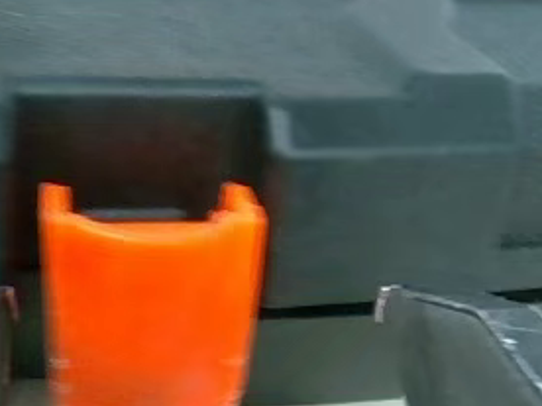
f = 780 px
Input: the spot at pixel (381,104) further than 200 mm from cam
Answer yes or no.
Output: no
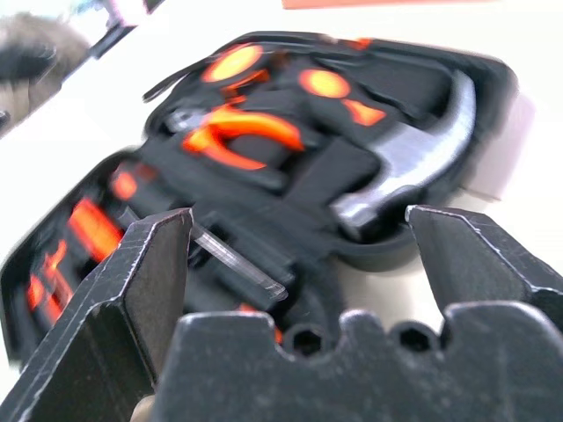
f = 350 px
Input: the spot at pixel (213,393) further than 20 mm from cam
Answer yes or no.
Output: yes
